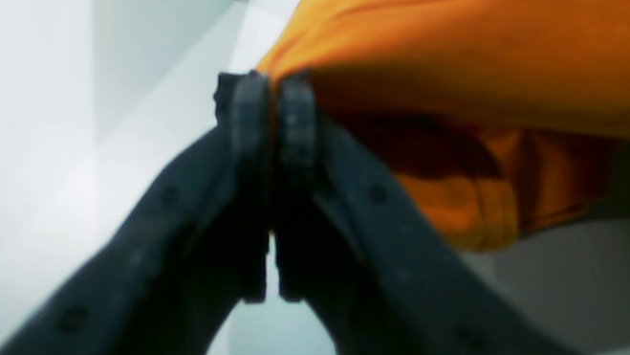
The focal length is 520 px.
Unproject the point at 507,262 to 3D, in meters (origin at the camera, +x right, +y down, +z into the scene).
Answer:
(0.084, 0.037, 0.237)

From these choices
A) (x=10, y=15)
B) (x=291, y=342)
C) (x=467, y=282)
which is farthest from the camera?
(x=10, y=15)

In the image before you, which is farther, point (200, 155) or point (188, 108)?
point (188, 108)

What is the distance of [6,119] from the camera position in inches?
17.61

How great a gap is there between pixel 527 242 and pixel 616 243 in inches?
1.30

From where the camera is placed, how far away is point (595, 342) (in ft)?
0.714

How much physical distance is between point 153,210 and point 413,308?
4.2 cm

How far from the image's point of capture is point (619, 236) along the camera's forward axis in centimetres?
22.0

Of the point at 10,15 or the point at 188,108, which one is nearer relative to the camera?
the point at 188,108

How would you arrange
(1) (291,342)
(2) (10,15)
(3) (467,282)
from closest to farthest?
(3) (467,282) → (1) (291,342) → (2) (10,15)

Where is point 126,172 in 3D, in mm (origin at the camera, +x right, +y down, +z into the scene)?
(-132, -4, 357)

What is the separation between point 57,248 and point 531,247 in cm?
31.9

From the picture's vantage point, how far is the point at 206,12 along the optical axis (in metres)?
0.347

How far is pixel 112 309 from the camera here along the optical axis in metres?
0.064

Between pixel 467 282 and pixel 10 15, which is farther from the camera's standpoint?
pixel 10 15

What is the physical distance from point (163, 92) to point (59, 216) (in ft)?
0.422

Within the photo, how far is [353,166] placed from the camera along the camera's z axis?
0.307 ft

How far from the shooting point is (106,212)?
0.359 m

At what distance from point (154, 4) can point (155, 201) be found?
333mm

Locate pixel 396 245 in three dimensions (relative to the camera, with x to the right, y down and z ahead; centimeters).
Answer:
(1.1, 0.9, 7.5)

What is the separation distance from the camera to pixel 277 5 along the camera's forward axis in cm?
32.1

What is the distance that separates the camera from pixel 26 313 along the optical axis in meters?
0.380
